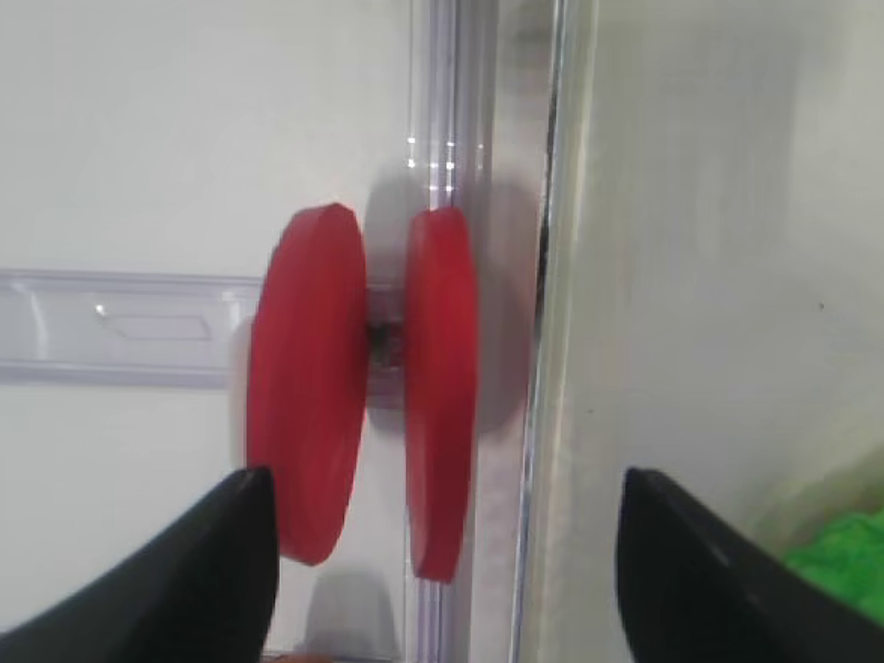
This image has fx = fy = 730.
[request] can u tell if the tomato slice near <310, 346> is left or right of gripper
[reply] Left
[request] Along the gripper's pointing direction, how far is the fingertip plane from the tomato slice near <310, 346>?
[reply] 0.028 m
